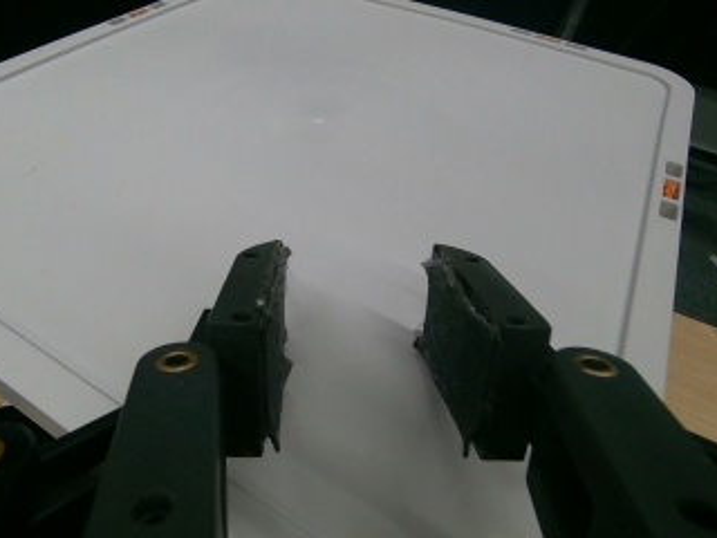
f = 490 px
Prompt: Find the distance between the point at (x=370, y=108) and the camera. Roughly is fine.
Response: 0.20m

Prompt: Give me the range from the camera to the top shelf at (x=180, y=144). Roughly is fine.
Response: 0.17m

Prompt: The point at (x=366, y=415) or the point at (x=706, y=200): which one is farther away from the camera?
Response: The point at (x=706, y=200)

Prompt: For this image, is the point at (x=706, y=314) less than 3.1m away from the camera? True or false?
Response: True

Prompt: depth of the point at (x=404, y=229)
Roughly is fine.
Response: 0.15m

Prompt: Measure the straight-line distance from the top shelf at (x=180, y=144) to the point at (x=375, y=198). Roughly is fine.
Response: 0.07m

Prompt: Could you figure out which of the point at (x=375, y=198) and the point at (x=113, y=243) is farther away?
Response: The point at (x=375, y=198)

